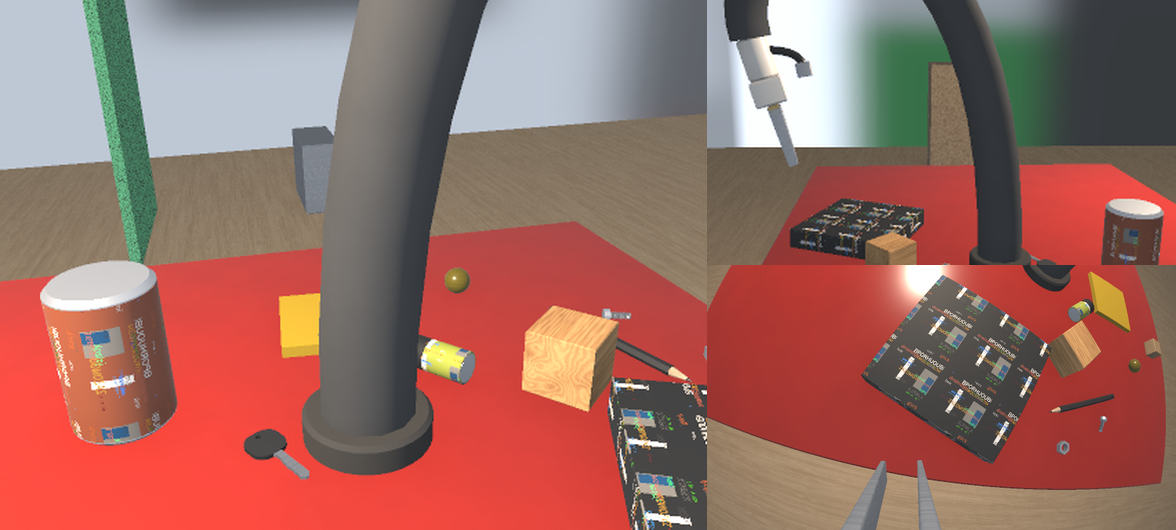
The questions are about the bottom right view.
> Is the ball seen at <1134, 365> set back farther from the camera than the box seen at <961, 368>? (Y/N)
Y.
> Which is nearest the camera out of the block seen at <1073, 350> and the pencil seen at <1082, 403>?
The block.
> please estimate depth for the spot at <778, 265>
Use millimetres. Say it as you would aloud.
Two hundred sixty-one millimetres.
> Check whether the battery seen at <1080, 310> lies at a greater depth than the spot at <953, 435>. (Y/N)
Y.
